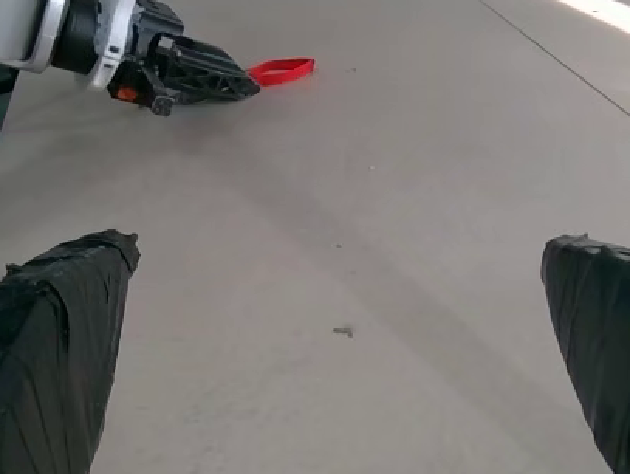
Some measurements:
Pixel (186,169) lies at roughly 14 inches from the camera.
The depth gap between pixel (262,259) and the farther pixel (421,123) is 3 inches.
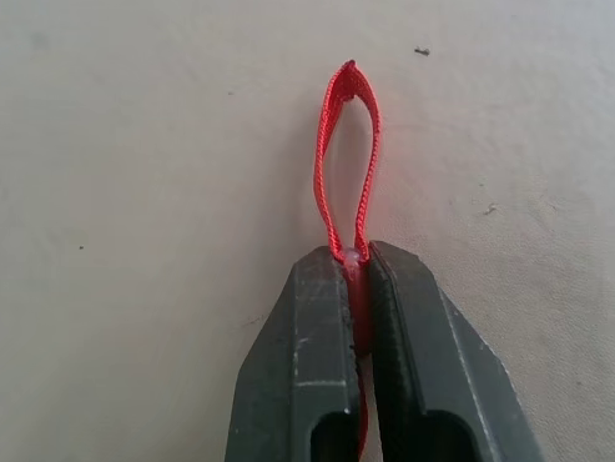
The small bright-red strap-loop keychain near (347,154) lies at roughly 4 inches from the camera.
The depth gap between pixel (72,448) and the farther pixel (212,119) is 1 inch.
